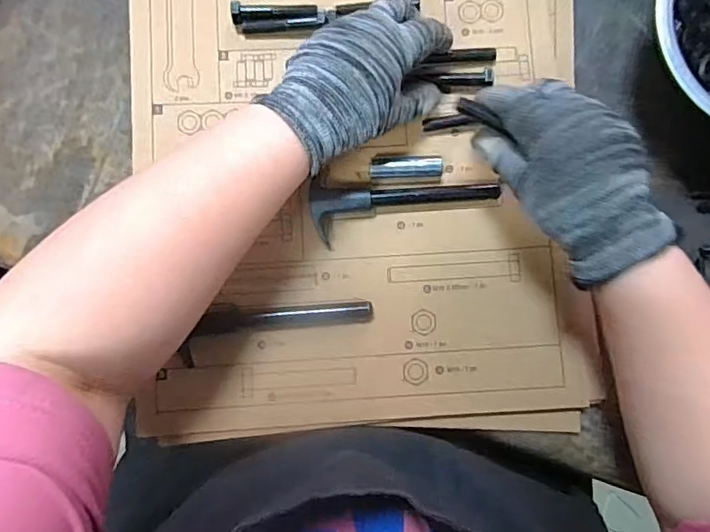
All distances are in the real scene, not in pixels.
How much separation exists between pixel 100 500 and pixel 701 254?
0.392 meters

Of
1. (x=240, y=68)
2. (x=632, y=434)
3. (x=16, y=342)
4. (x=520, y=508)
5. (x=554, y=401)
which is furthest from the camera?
(x=240, y=68)

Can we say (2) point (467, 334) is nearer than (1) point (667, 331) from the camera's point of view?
No

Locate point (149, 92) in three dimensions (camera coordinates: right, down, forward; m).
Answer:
(-0.144, -0.122, 0.382)

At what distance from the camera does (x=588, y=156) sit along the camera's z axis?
263 millimetres

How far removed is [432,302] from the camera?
1.185 feet

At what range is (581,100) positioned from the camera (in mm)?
275

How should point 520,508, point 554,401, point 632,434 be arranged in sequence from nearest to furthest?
point 520,508
point 632,434
point 554,401

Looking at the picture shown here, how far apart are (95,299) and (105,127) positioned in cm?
21.2

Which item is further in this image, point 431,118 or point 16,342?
point 431,118

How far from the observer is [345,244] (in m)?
0.370

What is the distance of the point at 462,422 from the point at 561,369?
7.7 centimetres

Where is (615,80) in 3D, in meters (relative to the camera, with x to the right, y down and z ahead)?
(0.194, -0.138, 0.383)

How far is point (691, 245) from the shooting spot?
1.223 feet

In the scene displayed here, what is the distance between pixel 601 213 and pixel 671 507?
0.554 feet

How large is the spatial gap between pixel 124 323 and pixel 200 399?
12.9 centimetres

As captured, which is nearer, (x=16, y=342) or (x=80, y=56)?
(x=16, y=342)

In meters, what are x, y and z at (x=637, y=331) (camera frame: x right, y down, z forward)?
(0.157, 0.036, 0.285)

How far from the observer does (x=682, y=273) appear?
0.890 ft

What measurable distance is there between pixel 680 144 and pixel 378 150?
22.1 centimetres

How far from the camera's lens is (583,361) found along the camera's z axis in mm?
348

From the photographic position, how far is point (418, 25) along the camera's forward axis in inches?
12.60

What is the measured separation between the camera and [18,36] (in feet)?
1.355
